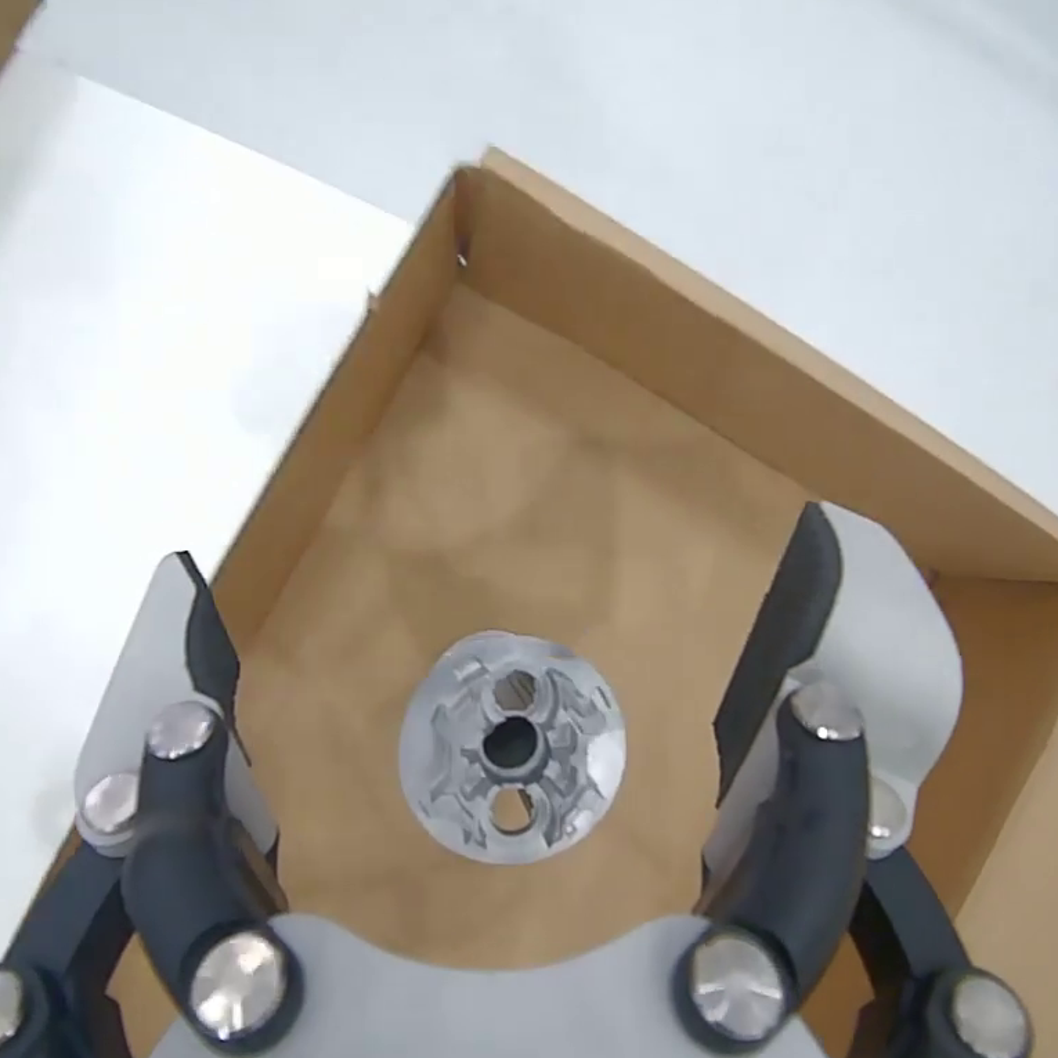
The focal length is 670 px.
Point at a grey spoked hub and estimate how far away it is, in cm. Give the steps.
Location: (512, 741)
Edge pixels: (484, 860), (540, 639)
Span in pixels = √((540 - 484)² + (860 - 639)²) = 228 px
Physical span ≈ 5.4 cm
Depth = focal length · physical span / span in pixels = 670 · 5.4 / 228 = 15.9 cm
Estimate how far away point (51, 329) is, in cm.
21.1
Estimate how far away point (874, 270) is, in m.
0.327
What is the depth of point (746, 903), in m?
0.064
